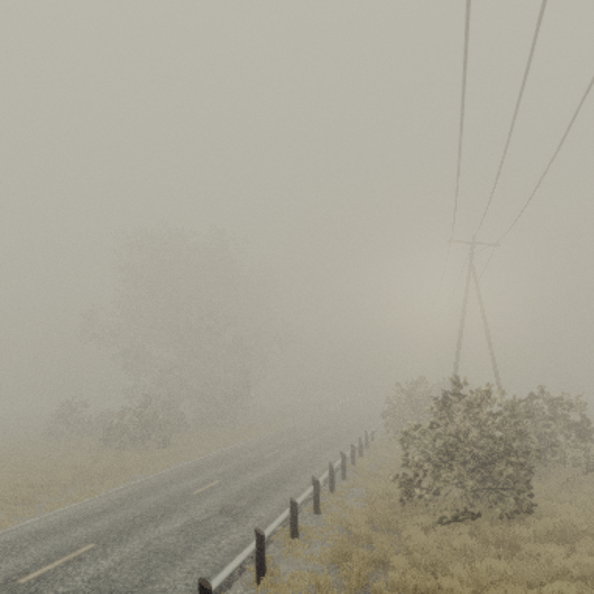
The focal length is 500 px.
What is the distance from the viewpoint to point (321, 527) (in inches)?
514

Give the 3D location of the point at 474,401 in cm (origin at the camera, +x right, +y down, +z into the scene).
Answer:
(471, 284, 1321)

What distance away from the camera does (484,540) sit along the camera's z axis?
11212mm

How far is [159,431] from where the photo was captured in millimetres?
29722

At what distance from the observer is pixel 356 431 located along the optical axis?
34127mm

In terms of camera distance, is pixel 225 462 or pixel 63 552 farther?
pixel 225 462

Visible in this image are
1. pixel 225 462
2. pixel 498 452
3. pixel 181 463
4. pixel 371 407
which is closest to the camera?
pixel 498 452

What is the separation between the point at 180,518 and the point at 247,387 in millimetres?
30375

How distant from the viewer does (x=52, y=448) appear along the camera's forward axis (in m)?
30.4

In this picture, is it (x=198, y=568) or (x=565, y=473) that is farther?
(x=565, y=473)

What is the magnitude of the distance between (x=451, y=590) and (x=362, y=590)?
1.64 meters

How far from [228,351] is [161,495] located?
29233mm

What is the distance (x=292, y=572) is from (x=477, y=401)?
21.4 ft

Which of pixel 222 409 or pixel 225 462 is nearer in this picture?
pixel 225 462

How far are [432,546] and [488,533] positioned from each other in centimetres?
129

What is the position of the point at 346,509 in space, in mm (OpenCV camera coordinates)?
(1467, 6374, 14575)

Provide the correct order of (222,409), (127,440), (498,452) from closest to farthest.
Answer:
(498,452) < (127,440) < (222,409)

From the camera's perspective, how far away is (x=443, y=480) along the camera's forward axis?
1264 centimetres

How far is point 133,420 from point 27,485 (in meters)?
12.2

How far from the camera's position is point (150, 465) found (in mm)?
23196

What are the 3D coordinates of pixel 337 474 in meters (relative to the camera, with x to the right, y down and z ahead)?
(1.62, 7.32, 19.97)
